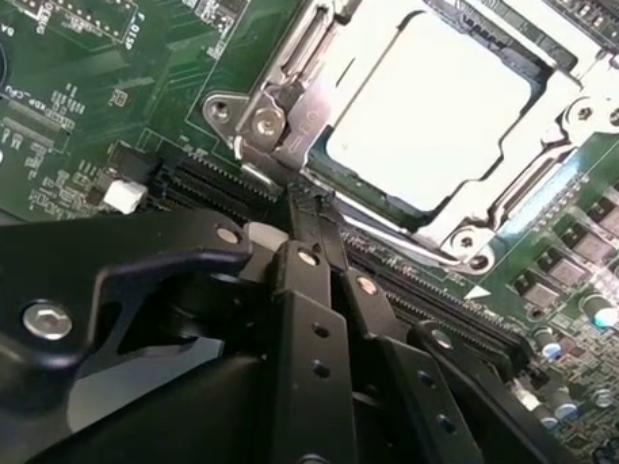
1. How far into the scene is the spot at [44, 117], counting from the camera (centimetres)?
Approximately 14.5 cm.
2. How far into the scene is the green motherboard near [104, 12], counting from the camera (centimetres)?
Approximately 13.3 cm.
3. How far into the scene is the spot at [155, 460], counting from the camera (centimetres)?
Approximately 6.1 cm.
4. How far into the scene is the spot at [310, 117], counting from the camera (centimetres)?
Approximately 14.2 cm.
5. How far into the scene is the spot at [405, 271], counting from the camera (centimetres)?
Approximately 17.6 cm.
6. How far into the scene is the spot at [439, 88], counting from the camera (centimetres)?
Approximately 14.0 cm.
